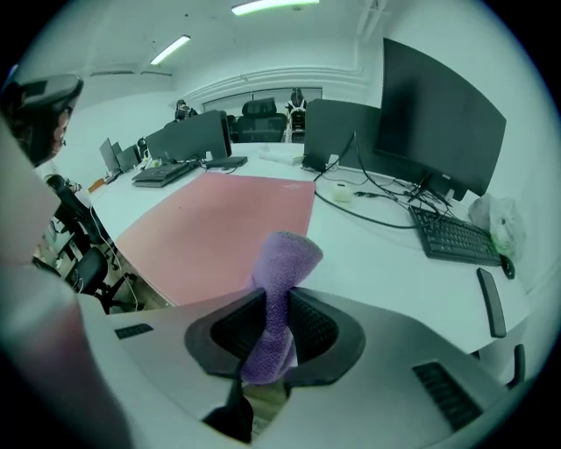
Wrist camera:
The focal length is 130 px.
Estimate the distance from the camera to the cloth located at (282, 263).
10.4 cm

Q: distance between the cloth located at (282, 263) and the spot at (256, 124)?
136.6 cm

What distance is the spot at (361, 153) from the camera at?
41.6 cm

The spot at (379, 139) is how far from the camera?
29.2 cm

